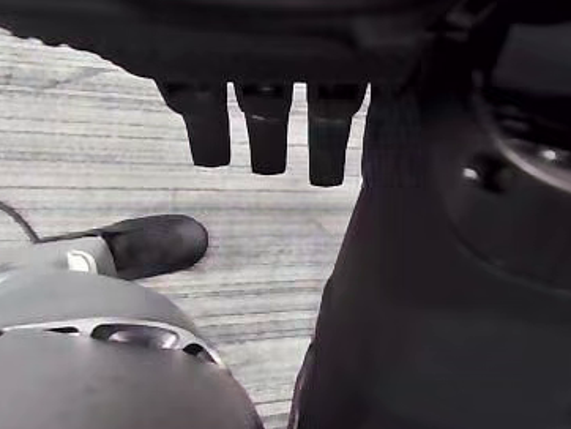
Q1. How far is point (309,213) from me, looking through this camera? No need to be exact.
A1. 67 cm

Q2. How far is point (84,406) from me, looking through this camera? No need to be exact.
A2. 11 cm

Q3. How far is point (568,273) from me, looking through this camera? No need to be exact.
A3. 6 cm

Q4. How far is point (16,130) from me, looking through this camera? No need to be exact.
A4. 59 cm

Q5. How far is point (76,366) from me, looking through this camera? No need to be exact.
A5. 13 cm

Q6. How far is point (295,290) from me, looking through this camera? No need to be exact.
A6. 66 cm

